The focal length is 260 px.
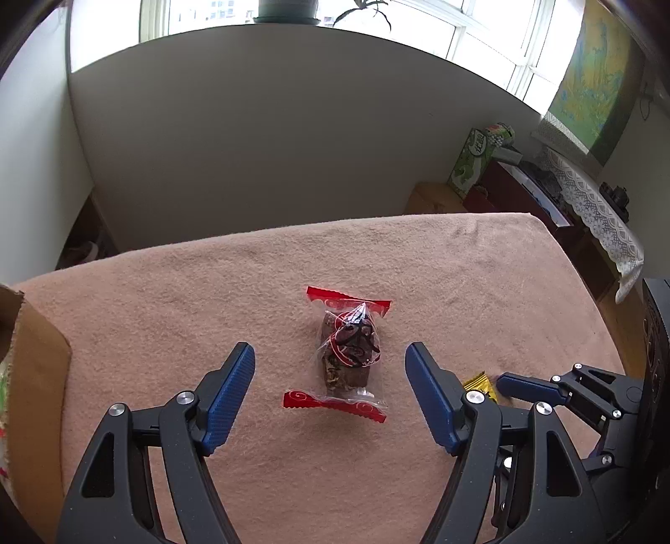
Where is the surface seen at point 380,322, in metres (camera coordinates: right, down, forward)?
(0.035, 0.031, 0.175)

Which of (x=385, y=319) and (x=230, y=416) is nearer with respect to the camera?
(x=230, y=416)

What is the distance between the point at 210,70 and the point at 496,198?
83.8cm

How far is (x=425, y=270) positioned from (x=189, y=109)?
0.56 m

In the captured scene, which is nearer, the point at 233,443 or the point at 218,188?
the point at 233,443

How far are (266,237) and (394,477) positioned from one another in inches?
7.70

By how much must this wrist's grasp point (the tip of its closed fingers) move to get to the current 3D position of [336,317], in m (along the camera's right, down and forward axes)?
(0.003, -0.013, 0.010)

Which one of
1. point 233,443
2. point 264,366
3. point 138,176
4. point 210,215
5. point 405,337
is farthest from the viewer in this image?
point 210,215

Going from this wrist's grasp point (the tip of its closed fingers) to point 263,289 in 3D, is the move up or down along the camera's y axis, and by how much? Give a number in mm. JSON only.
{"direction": "up", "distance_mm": 26}

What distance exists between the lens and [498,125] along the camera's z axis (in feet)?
1.95

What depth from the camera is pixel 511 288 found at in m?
0.22

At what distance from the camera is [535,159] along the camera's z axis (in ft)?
2.66

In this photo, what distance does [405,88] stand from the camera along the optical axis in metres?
0.51

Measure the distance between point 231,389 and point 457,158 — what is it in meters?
0.94

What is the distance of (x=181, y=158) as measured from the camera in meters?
0.49

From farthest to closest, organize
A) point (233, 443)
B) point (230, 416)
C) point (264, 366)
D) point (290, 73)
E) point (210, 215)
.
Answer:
point (210, 215) > point (290, 73) > point (264, 366) > point (233, 443) > point (230, 416)

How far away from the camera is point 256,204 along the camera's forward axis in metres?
0.67

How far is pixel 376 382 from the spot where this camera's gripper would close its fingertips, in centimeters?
4.5

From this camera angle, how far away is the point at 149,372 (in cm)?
12.4

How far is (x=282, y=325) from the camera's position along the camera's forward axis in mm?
162

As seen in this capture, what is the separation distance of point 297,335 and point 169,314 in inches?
3.56

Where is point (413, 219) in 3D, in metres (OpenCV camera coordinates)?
(0.084, -0.060, 0.250)

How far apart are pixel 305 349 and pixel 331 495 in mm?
92

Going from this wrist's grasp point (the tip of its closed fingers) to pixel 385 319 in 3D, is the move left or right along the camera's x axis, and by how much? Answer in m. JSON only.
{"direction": "right", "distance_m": 0.039}

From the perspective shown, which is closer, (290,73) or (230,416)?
(230,416)

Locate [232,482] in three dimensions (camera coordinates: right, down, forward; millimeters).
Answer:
(-53, 111, 98)

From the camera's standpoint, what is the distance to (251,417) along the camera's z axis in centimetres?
12.4
